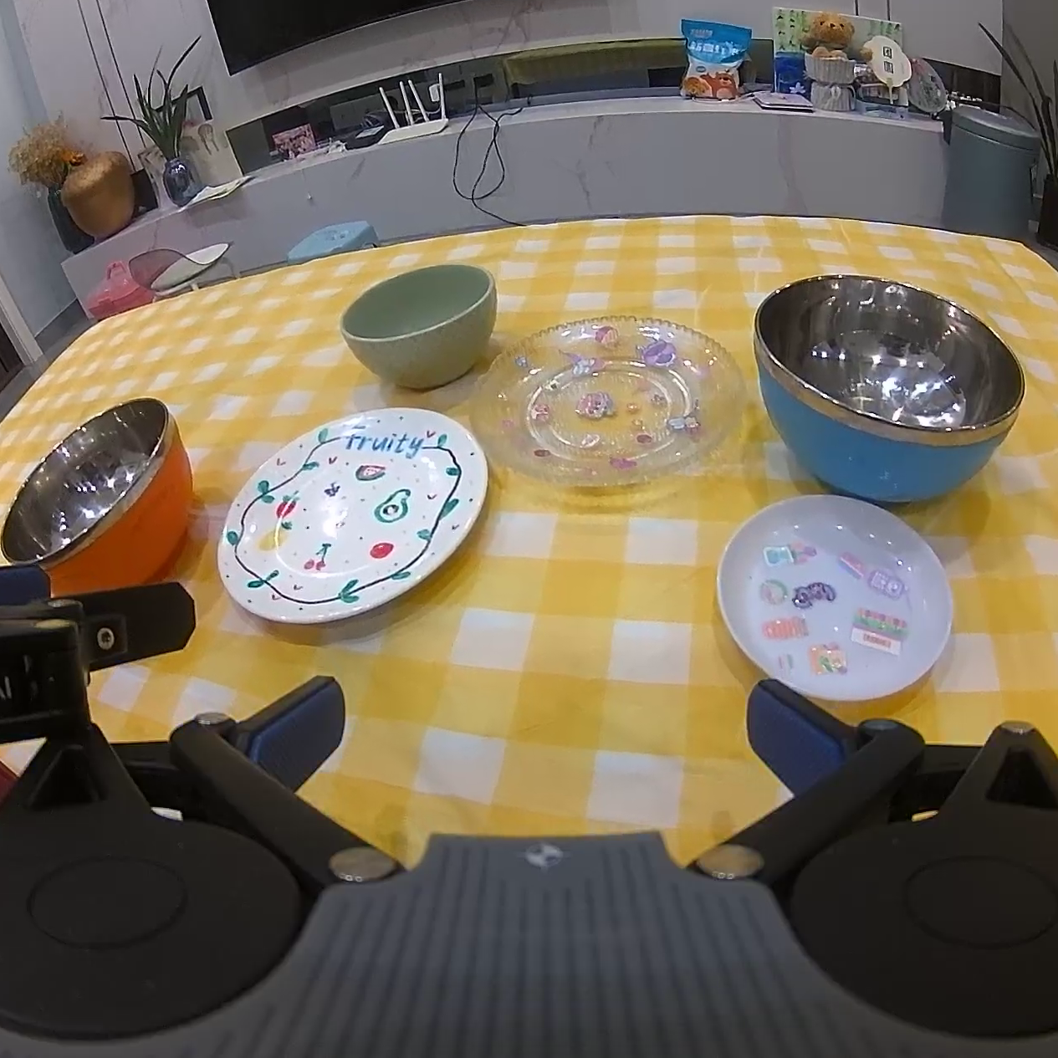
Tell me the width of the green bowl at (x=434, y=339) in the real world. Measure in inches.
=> Looks like 3.5 inches.
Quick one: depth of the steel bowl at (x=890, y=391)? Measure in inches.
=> That's 10.2 inches.
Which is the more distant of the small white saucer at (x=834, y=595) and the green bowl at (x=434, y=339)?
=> It would be the green bowl.
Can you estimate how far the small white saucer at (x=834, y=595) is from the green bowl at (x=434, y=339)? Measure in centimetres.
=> I'd say 24.1 centimetres.
